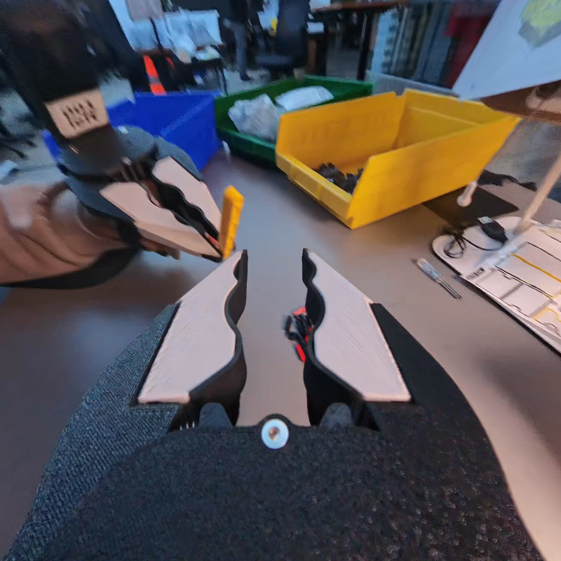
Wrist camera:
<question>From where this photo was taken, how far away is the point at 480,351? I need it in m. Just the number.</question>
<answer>0.218</answer>
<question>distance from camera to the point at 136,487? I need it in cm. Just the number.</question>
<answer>4.4</answer>
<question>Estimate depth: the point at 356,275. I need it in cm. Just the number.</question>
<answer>28.7</answer>
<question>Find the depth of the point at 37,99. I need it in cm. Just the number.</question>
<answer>15.8</answer>
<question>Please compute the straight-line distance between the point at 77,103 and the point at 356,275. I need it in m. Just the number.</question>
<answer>0.292</answer>
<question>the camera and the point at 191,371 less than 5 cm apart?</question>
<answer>no</answer>
